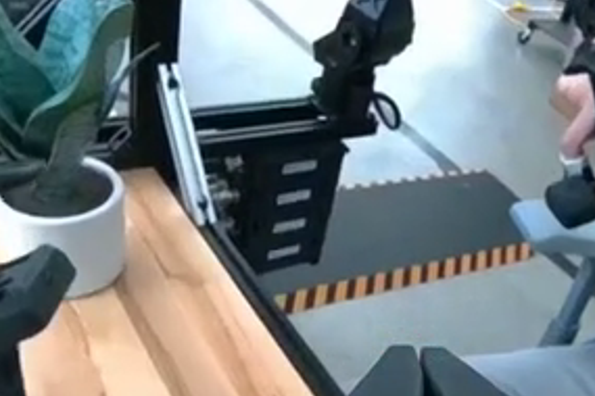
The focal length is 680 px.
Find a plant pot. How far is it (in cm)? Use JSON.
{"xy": [86, 236], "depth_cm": 50.0}
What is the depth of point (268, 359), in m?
0.527
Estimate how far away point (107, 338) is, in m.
0.509
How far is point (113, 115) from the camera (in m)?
0.662
